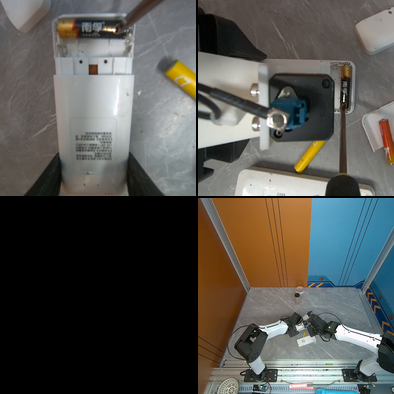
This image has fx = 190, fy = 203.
the surface at <388, 27> depth value	20cm
the surface at <248, 20> compared to the orange-red cylindrical battery seen at <387, 141>, nearer	the orange-red cylindrical battery seen at <387, 141>
distance camera to the rounded white plastic cap seen at <382, 30>	20cm
the surface at <330, 44> distance from viewpoint	23cm
